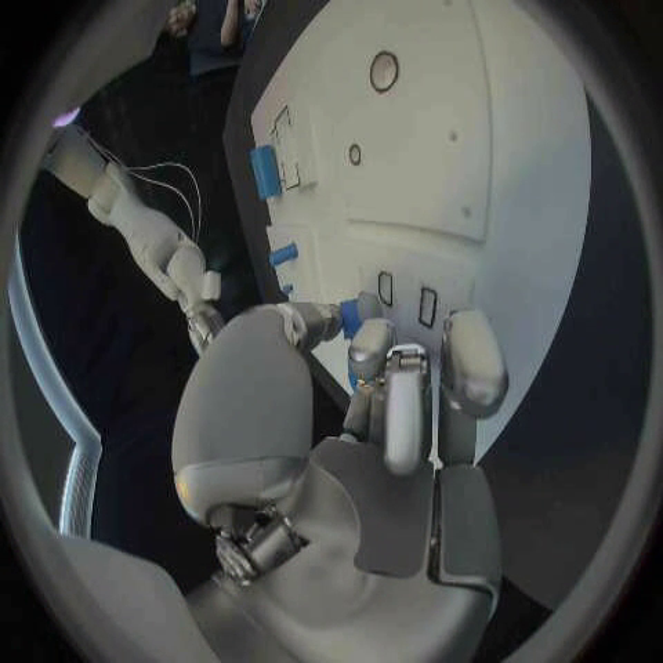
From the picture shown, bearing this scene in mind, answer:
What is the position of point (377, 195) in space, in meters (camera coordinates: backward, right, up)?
(-0.117, 0.031, 0.077)

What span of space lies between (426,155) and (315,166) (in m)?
0.12

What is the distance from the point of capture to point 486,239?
2.93 inches

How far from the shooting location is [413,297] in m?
0.13

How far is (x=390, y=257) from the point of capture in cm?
13.3

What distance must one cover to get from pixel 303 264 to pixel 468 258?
8.62 inches

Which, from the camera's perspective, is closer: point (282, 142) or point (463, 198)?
point (463, 198)

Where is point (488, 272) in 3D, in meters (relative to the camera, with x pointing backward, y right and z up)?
(-0.080, 0.084, 0.026)

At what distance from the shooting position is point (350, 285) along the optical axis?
18.8 centimetres

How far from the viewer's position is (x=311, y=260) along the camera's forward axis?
0.789 ft

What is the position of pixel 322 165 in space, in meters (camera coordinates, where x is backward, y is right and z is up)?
(-0.154, -0.011, 0.129)

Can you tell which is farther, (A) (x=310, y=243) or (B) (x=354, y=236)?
(A) (x=310, y=243)

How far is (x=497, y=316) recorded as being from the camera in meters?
0.08

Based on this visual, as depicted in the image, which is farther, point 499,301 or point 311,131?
point 311,131

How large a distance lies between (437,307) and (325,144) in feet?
0.48

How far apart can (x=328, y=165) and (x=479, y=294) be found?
0.15m

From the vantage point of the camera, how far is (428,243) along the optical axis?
10.4 cm

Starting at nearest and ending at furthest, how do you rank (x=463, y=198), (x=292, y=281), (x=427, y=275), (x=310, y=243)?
(x=463, y=198) → (x=427, y=275) → (x=310, y=243) → (x=292, y=281)

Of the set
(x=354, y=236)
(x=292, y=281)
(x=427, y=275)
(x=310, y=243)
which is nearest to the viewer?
(x=427, y=275)

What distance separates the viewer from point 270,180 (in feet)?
0.73

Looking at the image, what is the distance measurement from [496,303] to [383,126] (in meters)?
0.11

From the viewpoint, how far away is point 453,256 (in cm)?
9.4

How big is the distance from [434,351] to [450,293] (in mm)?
39
